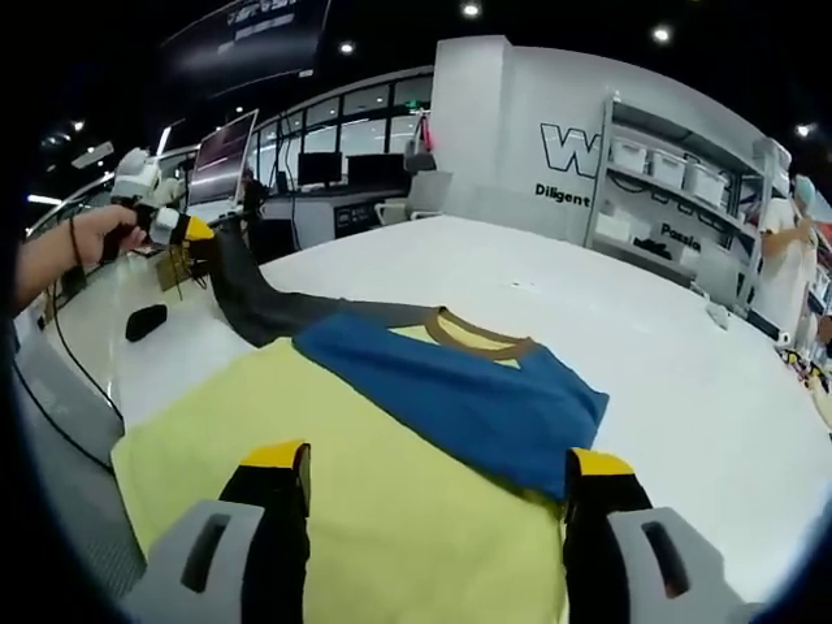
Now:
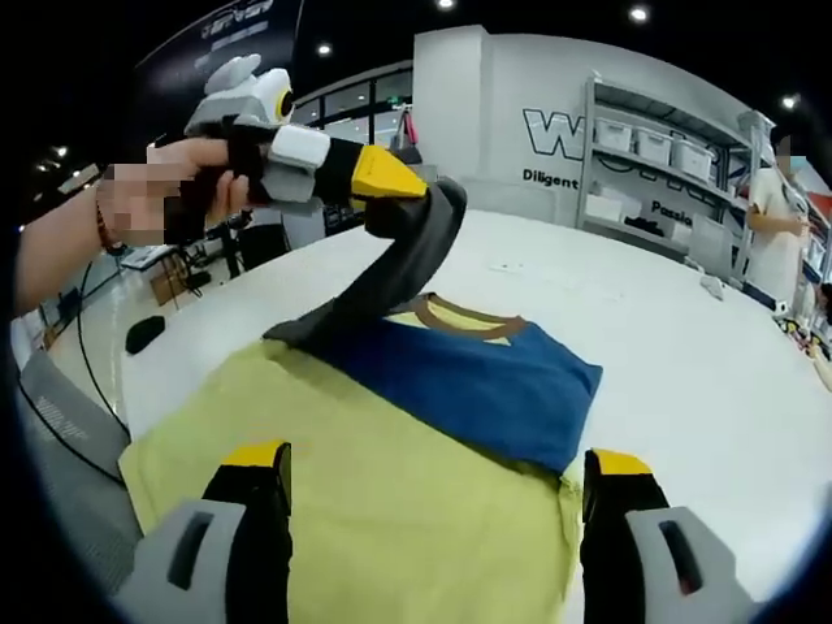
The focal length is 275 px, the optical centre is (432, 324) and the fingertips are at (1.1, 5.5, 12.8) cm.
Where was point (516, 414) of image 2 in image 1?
[523, 439]
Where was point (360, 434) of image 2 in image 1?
[365, 448]
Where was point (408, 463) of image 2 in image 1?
[413, 481]
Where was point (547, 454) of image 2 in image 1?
[553, 483]
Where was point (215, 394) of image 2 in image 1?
[217, 391]
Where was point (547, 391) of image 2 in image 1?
[554, 418]
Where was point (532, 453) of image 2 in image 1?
[538, 481]
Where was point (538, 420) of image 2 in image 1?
[544, 447]
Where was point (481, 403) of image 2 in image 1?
[488, 426]
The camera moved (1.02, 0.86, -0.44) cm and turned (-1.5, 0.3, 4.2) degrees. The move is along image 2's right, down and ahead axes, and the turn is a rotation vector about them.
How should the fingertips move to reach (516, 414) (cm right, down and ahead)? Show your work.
Same point in image 1: (523, 439)
Lens distortion: too large to triangulate
Depth by eye ~ 20.0 cm
Right of the camera ~ 6.6 cm
Down from the camera ~ 7.0 cm
Offset = (right, down, depth) - fingertips = (6.6, 7.0, 20.0) - (1.1, 5.5, 12.8) = (5.5, 1.5, 7.2) cm
Would closing now pinch that exact spot? no
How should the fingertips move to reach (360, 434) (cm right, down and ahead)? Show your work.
Same point in image 1: (365, 448)
Lens distortion: small
Corrected for the turn = (365, 448) rotated by (1.5, -0.3, -4.2) degrees = (373, 444)
Shift in x = 373 - 360 = 13 px
Pixels from centre = 373 - 432 = -59 px
Depth = (focal length * move right - pixels from centre * move ahead) / shift = (275 * 1.02 - (-59) * (-0.44)) / 13 = (280.5 - 25.96) / 13 = 254.54 / 13 = 19.6 cm
Right of the camera ~ -5.5 cm
Down from the camera ~ 8.5 cm
Offset = (right, down, depth) - fingertips = (-5.5, 8.5, 19.6) - (1.1, 5.5, 12.8) = (-6.6, 3.0, 6.8) cm
Would closing now pinch that exact spot? no
